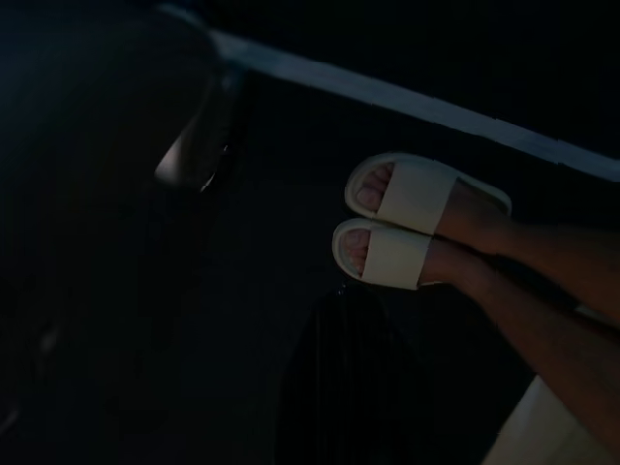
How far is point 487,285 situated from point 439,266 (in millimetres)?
70

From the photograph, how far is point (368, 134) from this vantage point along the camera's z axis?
0.591 metres

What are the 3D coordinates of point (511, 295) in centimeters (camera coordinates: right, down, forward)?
(26.6, 9.3, 51.5)

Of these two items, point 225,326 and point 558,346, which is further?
point 225,326

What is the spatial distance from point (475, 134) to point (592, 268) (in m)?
0.255

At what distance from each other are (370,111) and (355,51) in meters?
0.086

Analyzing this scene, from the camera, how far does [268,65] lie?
549 mm

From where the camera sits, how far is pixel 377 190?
0.567m

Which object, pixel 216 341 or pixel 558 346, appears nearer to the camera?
pixel 558 346

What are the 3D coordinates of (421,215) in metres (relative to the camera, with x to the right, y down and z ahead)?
(0.161, -0.015, 0.566)

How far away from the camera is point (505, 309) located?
1.686ft

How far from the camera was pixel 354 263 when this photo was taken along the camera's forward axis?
607 millimetres

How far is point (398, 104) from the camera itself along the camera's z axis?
57.8cm

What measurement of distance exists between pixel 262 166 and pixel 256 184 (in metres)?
0.029

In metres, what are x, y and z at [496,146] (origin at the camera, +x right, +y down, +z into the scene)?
(0.289, -0.123, 0.606)

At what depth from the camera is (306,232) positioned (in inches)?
24.58

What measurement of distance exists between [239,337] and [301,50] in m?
0.463

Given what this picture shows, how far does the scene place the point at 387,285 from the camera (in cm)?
61.6

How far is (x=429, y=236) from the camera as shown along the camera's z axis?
583 mm

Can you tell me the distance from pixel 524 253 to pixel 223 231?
1.404 ft
